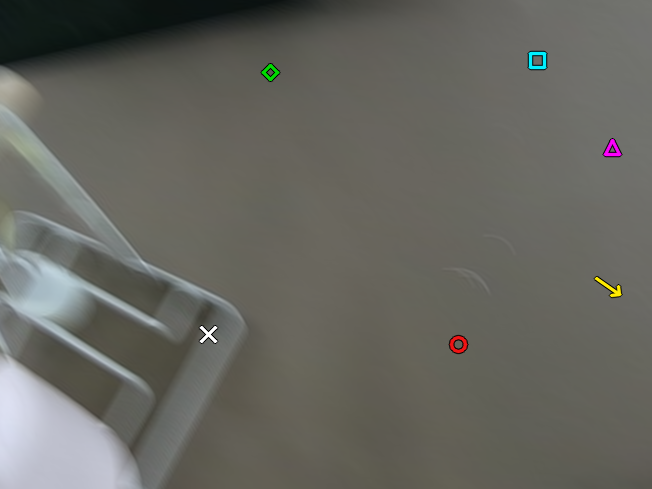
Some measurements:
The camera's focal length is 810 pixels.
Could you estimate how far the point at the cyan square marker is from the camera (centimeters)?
47.3
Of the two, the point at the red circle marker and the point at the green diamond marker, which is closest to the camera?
point at the red circle marker
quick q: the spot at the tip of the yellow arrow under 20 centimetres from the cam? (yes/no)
no
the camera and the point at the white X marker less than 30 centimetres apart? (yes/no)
no
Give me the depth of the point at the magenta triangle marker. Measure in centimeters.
45.1
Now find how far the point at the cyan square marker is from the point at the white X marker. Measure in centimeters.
24.3
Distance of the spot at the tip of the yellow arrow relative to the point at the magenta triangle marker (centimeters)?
8.4
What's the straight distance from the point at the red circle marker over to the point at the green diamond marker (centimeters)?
19.3
